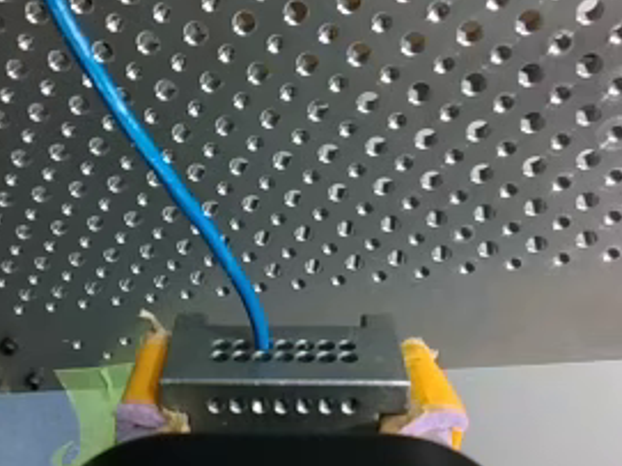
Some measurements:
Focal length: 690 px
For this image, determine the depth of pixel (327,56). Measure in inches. Approx. 10.5 inches.
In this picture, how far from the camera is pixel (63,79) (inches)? Approx. 11.2 inches.
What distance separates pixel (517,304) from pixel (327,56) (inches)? Approx. 5.9 inches.
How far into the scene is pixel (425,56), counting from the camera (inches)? Approx. 10.3 inches.
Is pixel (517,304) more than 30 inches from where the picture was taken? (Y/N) N.
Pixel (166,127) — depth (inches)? Approx. 11.5 inches.
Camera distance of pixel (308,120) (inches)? Approx. 11.2 inches.
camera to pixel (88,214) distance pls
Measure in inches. Approx. 12.9 inches.
